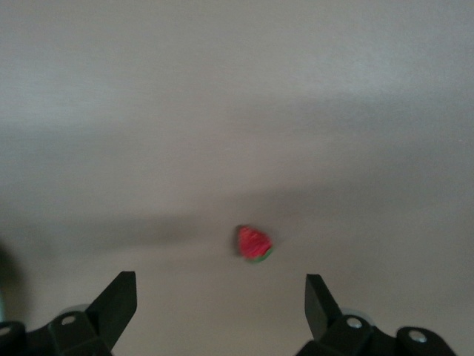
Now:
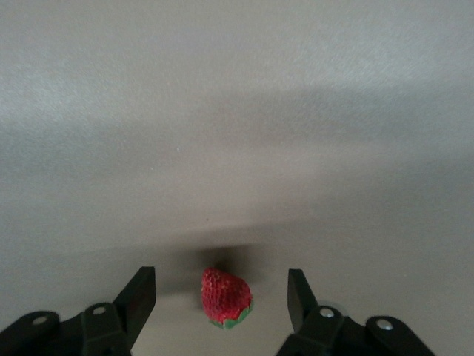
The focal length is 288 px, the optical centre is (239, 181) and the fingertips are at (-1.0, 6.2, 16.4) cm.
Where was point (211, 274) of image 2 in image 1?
[244, 228]
